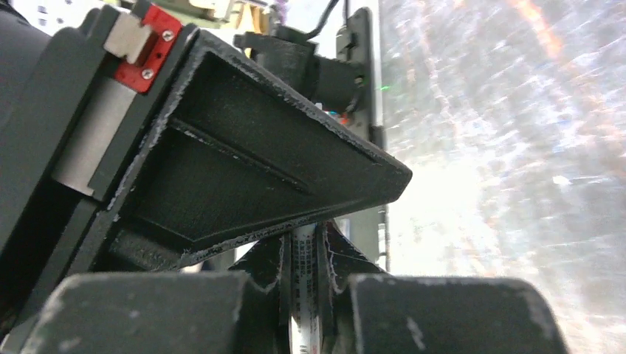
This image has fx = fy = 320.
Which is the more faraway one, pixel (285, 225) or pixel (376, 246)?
Pixel (376, 246)

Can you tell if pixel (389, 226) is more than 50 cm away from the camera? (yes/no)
No

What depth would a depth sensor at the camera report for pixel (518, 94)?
21.7 cm

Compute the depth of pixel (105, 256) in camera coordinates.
8.5 cm

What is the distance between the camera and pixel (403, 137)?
31.5 cm

